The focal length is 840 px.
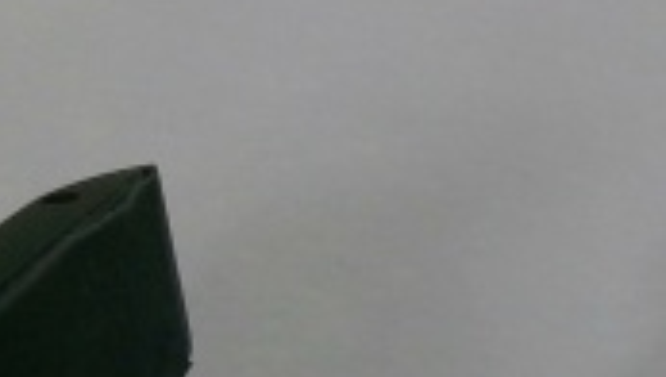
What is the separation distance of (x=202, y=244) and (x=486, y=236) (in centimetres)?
5.7

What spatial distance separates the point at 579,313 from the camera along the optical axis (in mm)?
152

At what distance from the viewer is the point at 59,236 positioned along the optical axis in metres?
0.083

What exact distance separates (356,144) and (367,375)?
0.056 metres

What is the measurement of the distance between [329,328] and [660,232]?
0.224 feet

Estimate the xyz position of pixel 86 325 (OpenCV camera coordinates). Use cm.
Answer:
(-2.2, 1.3, 8.2)

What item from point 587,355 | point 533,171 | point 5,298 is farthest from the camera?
point 533,171

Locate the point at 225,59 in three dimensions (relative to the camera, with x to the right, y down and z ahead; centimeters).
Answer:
(-2.4, -2.9, 20.9)

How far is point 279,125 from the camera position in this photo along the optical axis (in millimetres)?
194

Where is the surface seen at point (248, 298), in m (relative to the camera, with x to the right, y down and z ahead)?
(-0.016, 0.021, 0.166)

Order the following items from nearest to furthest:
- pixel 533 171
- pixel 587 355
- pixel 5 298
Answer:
pixel 5 298
pixel 587 355
pixel 533 171

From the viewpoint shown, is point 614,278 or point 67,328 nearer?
point 67,328

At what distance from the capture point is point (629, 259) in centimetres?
15.7

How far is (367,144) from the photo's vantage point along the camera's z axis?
7.32 inches

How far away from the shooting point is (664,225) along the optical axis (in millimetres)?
160

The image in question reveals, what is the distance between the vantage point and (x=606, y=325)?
0.149 meters

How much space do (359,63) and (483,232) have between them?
0.056 meters

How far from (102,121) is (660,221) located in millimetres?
124

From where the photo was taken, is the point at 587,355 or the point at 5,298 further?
the point at 587,355

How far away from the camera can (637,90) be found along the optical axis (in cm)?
18.3

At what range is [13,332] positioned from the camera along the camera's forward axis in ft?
0.239

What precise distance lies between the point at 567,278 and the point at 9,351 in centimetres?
11.0
